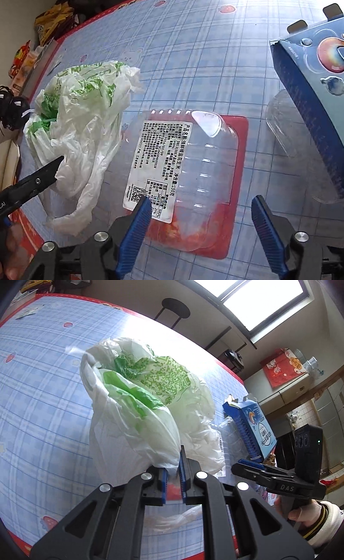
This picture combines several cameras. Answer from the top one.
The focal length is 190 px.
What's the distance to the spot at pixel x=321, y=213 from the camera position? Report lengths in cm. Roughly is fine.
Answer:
12 cm, roughly.
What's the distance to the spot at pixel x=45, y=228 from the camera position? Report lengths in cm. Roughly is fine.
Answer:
30 cm, roughly.
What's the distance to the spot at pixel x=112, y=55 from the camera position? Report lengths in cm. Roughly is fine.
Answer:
36 cm, roughly.
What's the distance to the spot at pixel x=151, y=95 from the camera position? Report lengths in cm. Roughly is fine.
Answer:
26 cm, roughly.
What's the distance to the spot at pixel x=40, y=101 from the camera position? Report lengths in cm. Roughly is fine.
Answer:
19 cm, roughly.
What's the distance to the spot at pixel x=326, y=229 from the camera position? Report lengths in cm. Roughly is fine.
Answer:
11 cm, roughly.
